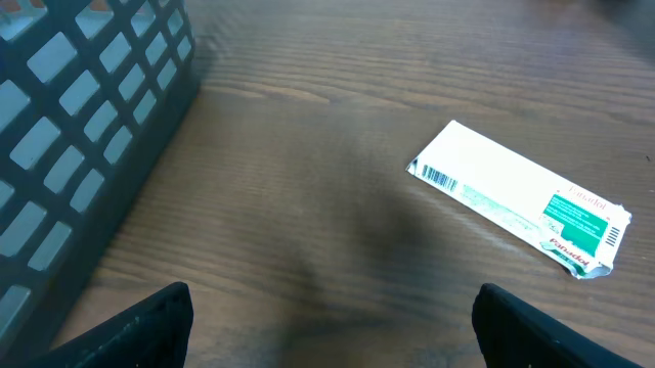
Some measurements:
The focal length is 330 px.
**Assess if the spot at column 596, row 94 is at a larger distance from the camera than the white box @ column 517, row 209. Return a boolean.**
true

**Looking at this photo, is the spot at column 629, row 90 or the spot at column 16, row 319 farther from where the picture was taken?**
spot at column 629, row 90

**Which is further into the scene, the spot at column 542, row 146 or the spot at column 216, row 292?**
spot at column 542, row 146

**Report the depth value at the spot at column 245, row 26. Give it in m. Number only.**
0.37

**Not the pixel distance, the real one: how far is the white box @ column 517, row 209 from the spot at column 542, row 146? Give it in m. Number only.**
0.09

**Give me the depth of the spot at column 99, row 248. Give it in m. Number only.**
0.22

